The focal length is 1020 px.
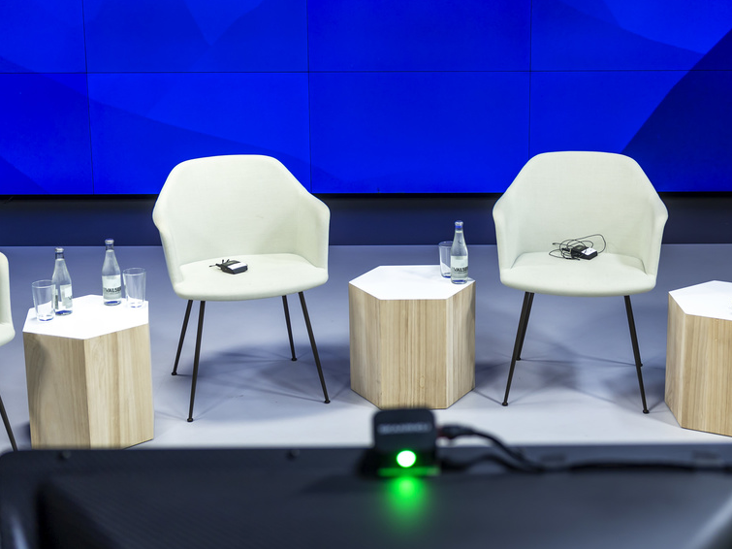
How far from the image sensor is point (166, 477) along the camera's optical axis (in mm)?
942

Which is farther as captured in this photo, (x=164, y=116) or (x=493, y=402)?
(x=164, y=116)

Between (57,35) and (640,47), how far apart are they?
3723mm

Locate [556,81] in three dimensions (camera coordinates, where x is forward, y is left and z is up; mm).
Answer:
(6451, -1221, 1236)

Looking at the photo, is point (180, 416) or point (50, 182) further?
point (50, 182)

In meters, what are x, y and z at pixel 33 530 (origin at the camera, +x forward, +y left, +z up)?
(0.97, 0.31, -0.24)

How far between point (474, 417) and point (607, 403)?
1.77 ft

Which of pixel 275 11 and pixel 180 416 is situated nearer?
pixel 180 416

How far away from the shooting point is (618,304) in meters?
5.12

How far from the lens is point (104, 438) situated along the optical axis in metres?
3.53

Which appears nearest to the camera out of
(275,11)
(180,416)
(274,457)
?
(274,457)

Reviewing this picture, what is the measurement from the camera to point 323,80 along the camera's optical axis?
651 centimetres

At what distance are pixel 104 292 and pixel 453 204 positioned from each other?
10.8 ft

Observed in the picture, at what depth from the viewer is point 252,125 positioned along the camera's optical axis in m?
6.60

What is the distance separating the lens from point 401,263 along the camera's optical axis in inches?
233

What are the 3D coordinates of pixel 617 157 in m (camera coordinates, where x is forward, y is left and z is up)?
(4.37, -1.09, 0.51)

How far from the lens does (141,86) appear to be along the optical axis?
21.6 feet

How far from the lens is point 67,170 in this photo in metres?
6.74

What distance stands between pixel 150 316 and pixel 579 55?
3188 millimetres

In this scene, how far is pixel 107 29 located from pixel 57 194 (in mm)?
1142

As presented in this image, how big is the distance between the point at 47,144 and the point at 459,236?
12.2ft

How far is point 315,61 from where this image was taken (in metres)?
6.49

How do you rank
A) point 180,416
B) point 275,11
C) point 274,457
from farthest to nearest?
point 275,11 → point 180,416 → point 274,457
